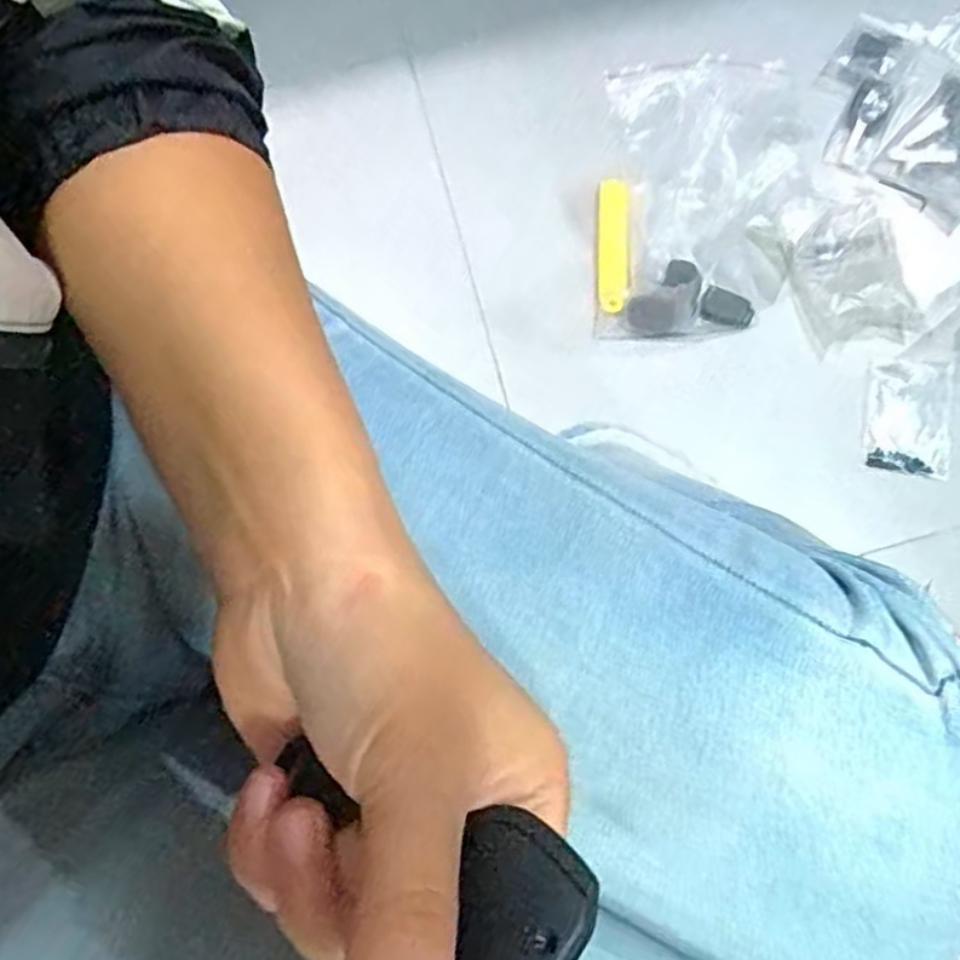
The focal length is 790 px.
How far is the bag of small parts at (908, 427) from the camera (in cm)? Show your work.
Edge pixels: (908, 360), (908, 476)
Real span: about 9.6 cm
Span in pixels = 476 - 360 = 116 px
Depth = focal length * real span / span in pixels = 790 * 9.6 / 116 = 65.4 cm
